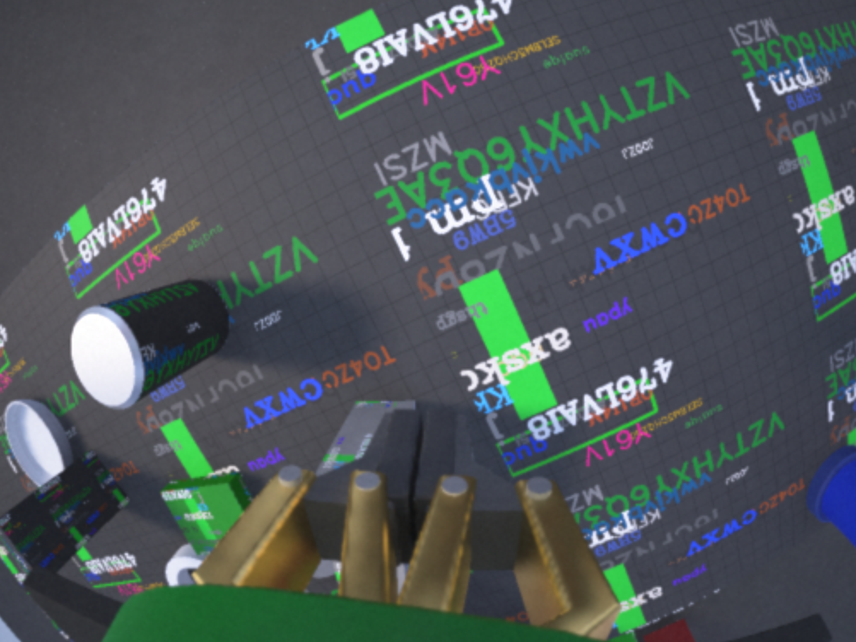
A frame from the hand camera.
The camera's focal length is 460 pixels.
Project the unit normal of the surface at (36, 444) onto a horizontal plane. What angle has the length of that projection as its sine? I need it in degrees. 2 deg.
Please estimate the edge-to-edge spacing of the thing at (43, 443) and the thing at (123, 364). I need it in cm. 22 cm.
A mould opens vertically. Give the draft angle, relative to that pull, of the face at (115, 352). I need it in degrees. 90 deg.
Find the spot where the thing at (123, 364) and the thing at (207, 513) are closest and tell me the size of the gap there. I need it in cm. 11 cm.
